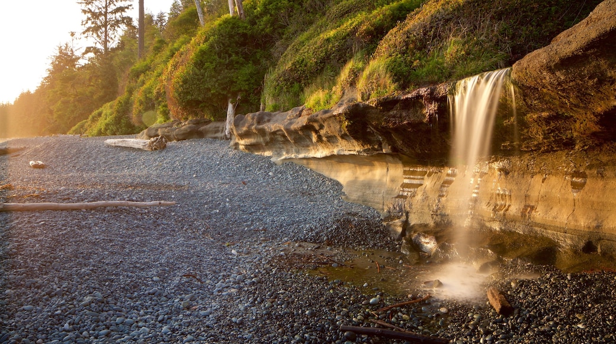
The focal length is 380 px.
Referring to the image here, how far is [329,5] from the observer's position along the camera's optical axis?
16.6 m

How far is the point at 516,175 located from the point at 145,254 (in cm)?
668

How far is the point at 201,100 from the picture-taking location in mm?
17938

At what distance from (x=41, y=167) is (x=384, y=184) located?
492 inches

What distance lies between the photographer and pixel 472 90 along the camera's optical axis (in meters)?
6.82

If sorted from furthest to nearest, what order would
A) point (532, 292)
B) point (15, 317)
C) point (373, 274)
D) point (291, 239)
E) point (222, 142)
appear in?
point (222, 142), point (291, 239), point (373, 274), point (532, 292), point (15, 317)

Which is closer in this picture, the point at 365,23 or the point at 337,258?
the point at 337,258

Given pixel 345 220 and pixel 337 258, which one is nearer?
pixel 337 258

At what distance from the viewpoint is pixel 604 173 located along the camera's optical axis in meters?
5.80

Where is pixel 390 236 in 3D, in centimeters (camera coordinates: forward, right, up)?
(799, 173, -136)

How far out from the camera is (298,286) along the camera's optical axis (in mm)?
5750

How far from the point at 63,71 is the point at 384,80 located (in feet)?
118

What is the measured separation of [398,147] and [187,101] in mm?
12455

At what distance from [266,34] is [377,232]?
13.9m

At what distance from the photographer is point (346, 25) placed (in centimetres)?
1367

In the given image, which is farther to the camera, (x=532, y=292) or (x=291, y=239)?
(x=291, y=239)

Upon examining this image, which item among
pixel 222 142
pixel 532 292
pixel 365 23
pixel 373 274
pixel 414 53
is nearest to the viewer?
pixel 532 292

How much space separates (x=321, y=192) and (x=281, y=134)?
2.98 m

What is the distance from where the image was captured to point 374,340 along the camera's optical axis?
437cm

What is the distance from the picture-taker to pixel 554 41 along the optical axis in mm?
5500

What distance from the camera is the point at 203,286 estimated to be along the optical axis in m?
5.72

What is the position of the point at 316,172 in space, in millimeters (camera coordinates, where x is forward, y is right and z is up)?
(12172, 275, -9)

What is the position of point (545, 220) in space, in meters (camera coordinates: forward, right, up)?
(6.30, 3.93, -0.80)
